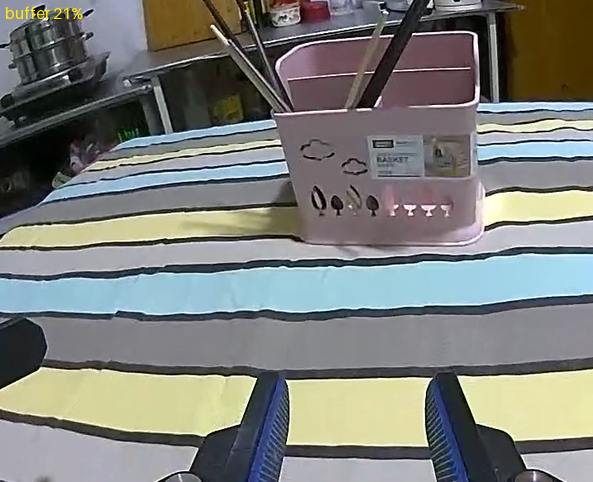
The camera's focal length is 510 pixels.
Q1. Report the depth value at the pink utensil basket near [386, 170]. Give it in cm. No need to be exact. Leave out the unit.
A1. 35

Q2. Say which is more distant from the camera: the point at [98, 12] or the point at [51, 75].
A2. point at [98, 12]

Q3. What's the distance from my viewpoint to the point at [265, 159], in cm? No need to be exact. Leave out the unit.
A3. 57

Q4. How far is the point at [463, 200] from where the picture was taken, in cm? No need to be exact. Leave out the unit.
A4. 35

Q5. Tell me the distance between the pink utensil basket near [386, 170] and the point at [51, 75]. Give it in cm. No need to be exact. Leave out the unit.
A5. 129

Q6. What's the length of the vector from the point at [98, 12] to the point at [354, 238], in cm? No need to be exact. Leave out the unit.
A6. 160

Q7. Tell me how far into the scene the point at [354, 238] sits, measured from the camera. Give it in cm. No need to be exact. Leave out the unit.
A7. 39

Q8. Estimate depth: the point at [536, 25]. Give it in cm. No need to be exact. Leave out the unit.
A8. 148

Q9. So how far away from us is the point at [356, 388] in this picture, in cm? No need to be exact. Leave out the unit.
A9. 26

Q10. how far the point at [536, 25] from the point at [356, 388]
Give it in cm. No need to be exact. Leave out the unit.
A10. 166

